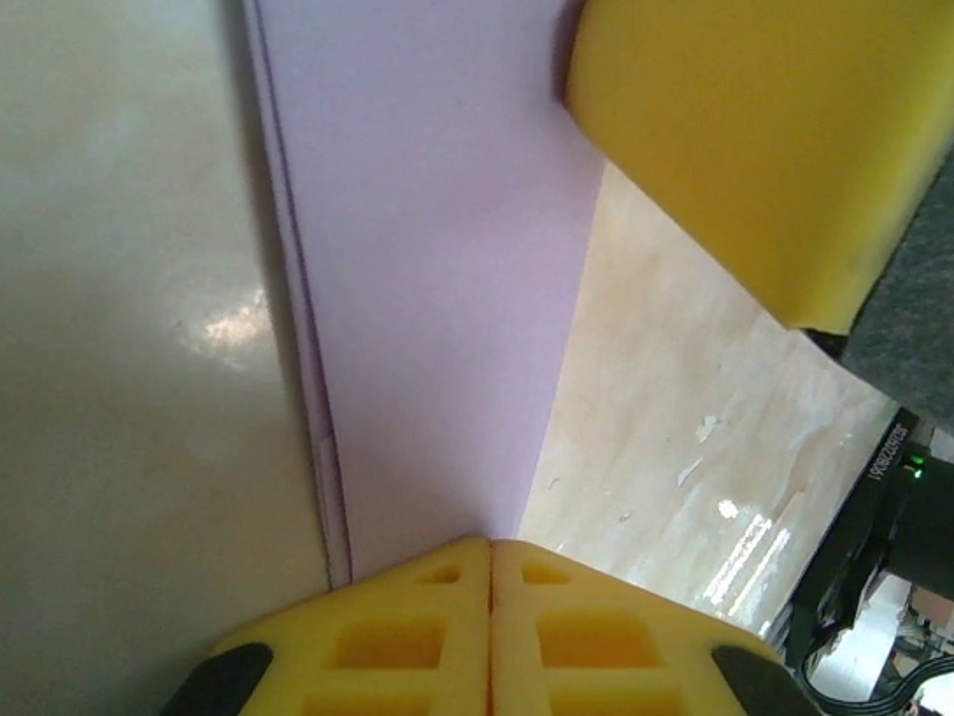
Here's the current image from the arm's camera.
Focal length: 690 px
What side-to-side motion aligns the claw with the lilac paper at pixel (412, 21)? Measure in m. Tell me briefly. For the lilac paper: 0.007 metres left.
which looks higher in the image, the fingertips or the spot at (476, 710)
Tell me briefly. The fingertips are higher in the image.
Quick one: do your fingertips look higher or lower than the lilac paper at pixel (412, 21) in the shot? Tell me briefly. In the shot, the fingertips appear lower than the lilac paper at pixel (412, 21).
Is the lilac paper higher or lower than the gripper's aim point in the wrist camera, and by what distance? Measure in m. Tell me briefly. Estimate: 0.069 metres up.
